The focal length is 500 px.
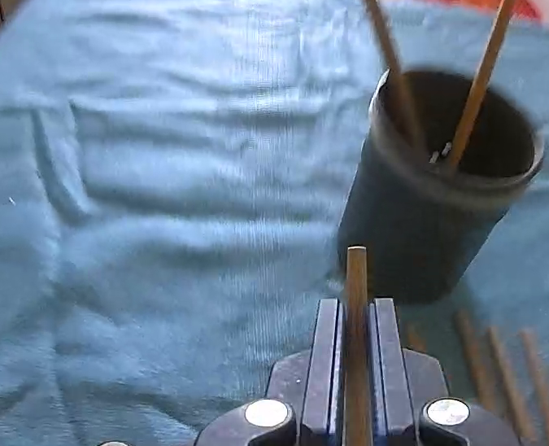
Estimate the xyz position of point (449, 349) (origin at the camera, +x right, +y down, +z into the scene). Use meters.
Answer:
(0.090, 0.068, 0.246)

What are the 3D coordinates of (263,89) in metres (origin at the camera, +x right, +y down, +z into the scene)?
(-0.010, -0.100, 0.371)

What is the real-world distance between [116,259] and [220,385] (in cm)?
9.0

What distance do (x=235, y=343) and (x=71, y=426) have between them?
9.2 cm

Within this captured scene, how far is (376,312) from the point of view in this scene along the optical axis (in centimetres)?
11.3

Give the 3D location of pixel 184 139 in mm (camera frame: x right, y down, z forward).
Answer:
(-61, -55, 329)

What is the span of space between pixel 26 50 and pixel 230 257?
278mm

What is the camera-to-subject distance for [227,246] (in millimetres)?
278

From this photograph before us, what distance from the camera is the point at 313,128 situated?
34.8 cm

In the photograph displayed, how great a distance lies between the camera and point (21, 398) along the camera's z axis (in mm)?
210

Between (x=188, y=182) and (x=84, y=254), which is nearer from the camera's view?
(x=84, y=254)

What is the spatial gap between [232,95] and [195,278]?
0.523 feet

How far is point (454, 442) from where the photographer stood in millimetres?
67

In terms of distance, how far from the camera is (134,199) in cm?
29.3

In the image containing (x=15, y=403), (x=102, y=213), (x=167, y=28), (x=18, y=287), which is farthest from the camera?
(x=167, y=28)

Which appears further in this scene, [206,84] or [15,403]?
[206,84]

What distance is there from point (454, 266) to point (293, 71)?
22.3 cm

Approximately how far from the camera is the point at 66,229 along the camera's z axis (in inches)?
10.78

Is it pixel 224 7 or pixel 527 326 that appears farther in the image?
pixel 224 7

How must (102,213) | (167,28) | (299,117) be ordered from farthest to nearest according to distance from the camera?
(167,28) > (299,117) > (102,213)

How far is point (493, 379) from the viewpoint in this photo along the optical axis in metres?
0.236

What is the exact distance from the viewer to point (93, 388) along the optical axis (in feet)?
0.718

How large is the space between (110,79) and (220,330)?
22.4 centimetres
